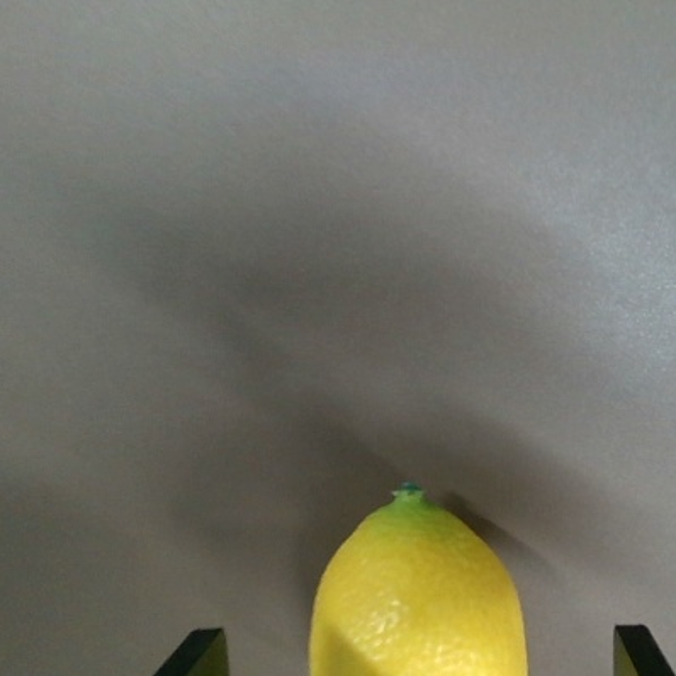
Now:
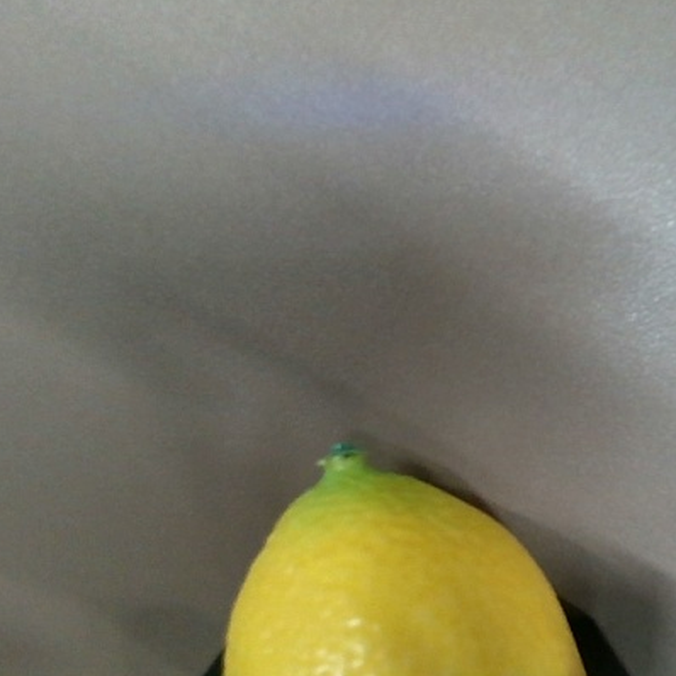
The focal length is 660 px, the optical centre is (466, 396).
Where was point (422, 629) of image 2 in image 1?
[480, 596]
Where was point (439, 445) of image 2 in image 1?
[481, 485]
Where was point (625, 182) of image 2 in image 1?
[601, 325]
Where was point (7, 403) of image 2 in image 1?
[198, 453]
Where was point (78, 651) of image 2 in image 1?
[236, 617]
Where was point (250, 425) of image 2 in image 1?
[359, 470]
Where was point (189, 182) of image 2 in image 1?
[325, 318]
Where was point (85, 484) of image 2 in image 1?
[247, 507]
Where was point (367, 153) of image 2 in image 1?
[440, 304]
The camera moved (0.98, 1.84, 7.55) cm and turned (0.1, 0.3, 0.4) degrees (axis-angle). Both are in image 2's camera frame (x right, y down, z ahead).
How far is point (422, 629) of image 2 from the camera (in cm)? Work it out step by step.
In image 1: (480, 596)
Lens distortion: small
Without the rotation = (480, 596) rotated by (-0.1, -0.3, -0.4) degrees = (478, 597)
Disparity in x = 478 - 422 = 56 px
Pixels from centre = 478 - 466 = 12 px
Depth = (focal length * move right - pixels from centre * move ahead) / disparity = (660 * 0.98 - 12 * 7.55) / 56 = (646.8 - 90.6) / 56 = 556.2 / 56 = 9.9 cm
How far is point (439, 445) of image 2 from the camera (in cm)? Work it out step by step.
In image 1: (481, 485)
Lens distortion: small
Without the rotation = (481, 485) rotated by (-0.1, -0.3, -0.4) degrees = (478, 486)
Disparity in y = 486 - 445 = 41 px
Pixels from centre = 486 - 396 = 90 px
Depth = (focal length * move down - pixels from centre * move ahead) / disparity = (660 * 1.84 - 90 * 7.55) / 41 = (1214.4 - 679.5) / 41 = 534.9 / 41 = 13.0 cm
